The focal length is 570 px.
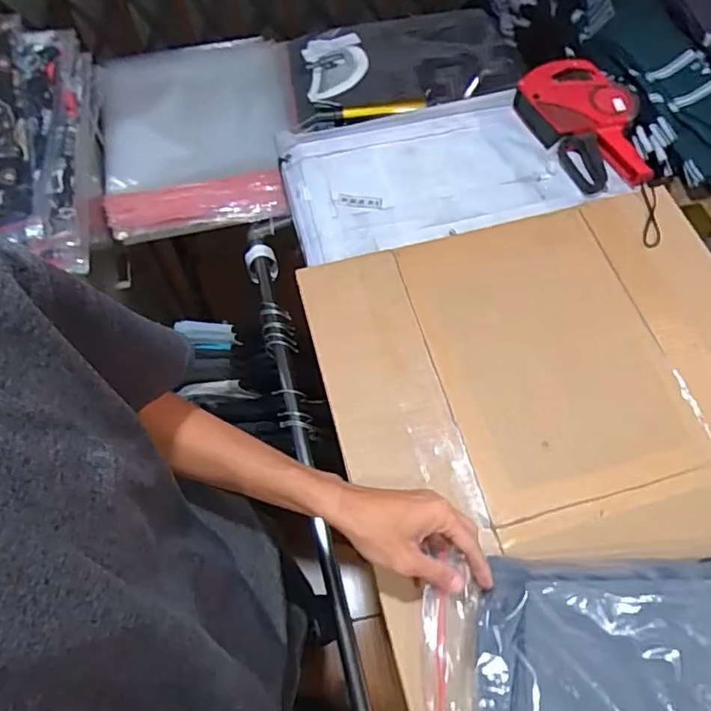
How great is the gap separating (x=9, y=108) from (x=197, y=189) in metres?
0.264

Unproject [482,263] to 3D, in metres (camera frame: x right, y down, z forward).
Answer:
(0.162, -0.117, 0.729)

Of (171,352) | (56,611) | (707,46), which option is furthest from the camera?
(707,46)

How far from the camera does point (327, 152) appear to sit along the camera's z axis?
82.7 centimetres

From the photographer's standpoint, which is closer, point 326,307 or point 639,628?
point 639,628

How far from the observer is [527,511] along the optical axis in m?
0.580

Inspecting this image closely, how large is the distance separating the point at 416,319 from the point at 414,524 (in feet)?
0.890

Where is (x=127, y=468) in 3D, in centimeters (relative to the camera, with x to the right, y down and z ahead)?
(-13.4, 6.6, 33.8)

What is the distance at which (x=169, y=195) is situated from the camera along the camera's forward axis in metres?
0.887

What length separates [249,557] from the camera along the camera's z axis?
0.573m

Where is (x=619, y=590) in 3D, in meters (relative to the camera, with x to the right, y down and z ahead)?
(0.233, 0.207, 0.504)

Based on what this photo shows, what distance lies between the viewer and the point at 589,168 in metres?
0.794

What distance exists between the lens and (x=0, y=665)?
0.707 ft

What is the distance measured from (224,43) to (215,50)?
0.086ft

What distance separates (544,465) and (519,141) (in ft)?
1.612

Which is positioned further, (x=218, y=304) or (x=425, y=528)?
(x=218, y=304)

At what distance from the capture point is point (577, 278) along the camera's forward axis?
2.355 ft

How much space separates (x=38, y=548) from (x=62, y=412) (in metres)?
0.074

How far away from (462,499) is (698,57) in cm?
90.6

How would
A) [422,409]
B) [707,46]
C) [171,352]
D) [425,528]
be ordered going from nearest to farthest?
[171,352] → [425,528] → [422,409] → [707,46]

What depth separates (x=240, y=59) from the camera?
44.43 inches

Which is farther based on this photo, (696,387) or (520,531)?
(696,387)

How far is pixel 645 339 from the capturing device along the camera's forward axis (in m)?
0.675
